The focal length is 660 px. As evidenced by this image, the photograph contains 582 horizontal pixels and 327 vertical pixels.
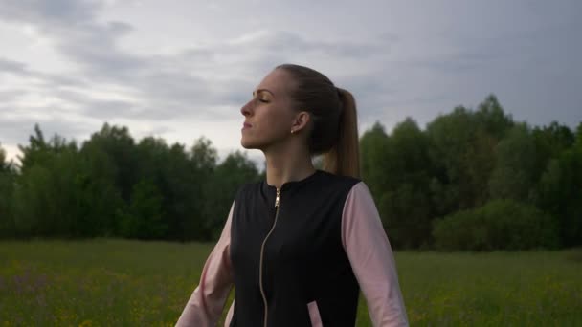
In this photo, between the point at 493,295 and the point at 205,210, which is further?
the point at 205,210

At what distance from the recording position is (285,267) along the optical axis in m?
2.46

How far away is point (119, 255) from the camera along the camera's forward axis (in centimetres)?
2392

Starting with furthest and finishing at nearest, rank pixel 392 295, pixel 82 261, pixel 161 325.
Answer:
pixel 82 261, pixel 161 325, pixel 392 295

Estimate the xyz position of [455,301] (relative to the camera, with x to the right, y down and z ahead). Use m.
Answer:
(2.57, 2.17, 10.27)

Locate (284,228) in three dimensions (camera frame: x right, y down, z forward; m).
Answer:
(-0.02, 0.25, 2.52)

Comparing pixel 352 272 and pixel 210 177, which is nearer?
pixel 352 272

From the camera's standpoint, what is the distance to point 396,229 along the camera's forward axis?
170ft

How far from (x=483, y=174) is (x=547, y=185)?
516cm

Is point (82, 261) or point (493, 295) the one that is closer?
point (493, 295)

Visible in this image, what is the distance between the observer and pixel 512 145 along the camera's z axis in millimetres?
47156

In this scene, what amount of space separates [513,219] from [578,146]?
60.2 ft

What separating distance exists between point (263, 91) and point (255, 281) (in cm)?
76

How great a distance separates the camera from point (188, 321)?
9.14ft

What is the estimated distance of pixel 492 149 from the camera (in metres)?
50.9

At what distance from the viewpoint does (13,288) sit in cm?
1052

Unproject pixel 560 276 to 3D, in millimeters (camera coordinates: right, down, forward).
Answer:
(6473, 2725, 15758)

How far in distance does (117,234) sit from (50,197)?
1439 cm

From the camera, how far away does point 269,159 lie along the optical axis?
8.84 feet

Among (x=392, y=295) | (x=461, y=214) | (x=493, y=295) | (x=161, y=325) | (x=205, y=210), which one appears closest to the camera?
(x=392, y=295)

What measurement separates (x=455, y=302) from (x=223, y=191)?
191 feet

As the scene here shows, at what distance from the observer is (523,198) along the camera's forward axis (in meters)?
47.5

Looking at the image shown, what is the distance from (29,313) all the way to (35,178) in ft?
130
